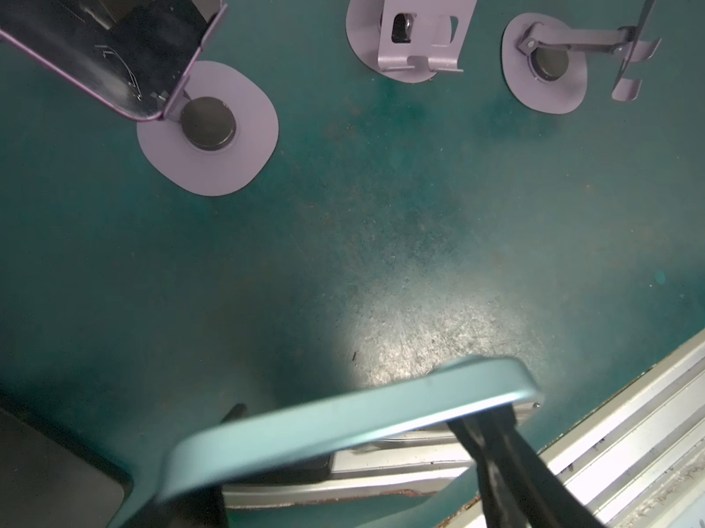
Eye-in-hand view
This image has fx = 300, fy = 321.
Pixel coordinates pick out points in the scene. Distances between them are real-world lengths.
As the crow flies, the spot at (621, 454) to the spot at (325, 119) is 323 mm.
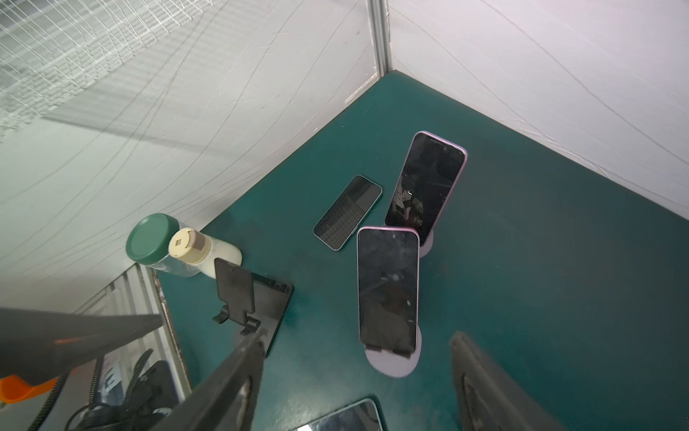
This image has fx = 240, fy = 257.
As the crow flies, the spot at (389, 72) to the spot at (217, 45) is 424 mm.
